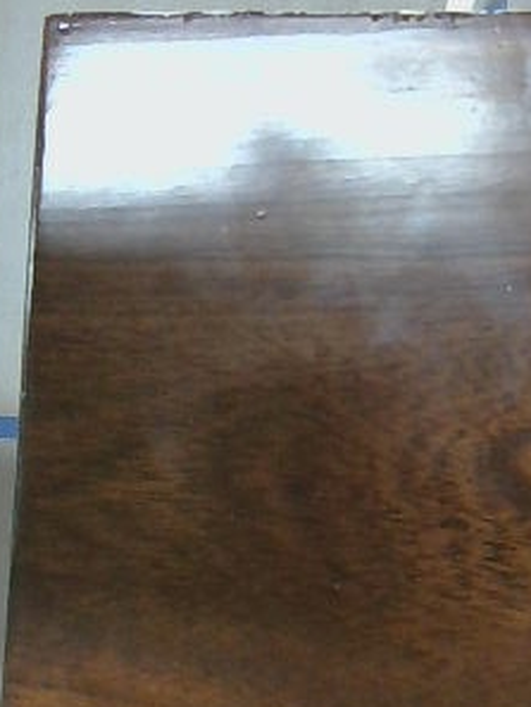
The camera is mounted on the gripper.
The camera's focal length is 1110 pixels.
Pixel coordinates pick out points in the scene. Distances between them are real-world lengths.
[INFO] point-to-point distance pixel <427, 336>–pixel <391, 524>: 42 mm
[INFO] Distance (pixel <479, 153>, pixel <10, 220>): 329 mm
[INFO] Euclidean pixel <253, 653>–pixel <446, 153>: 119 mm
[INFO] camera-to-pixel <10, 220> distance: 528 mm
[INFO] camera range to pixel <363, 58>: 251 mm
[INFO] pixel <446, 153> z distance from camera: 244 mm
